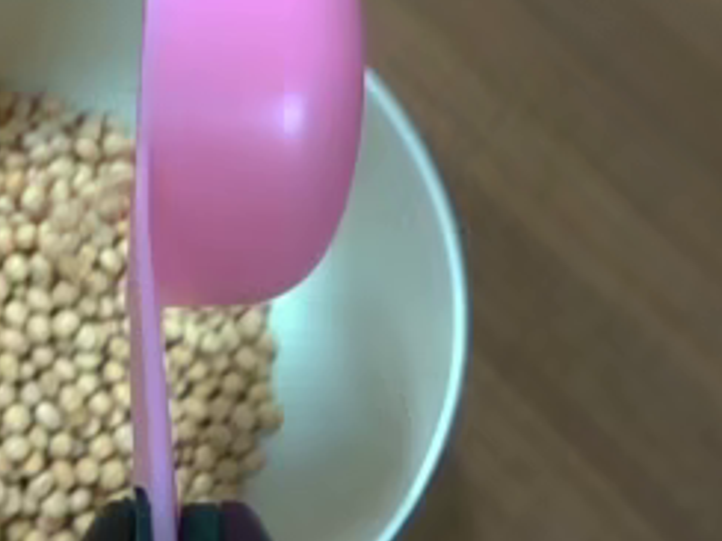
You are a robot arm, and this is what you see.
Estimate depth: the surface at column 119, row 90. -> 0.261 m
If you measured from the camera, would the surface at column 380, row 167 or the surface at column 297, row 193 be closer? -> The surface at column 297, row 193
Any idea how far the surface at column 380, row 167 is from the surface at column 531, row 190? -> 0.144 m
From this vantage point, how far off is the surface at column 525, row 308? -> 0.353 m
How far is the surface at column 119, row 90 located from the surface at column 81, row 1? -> 0.033 m
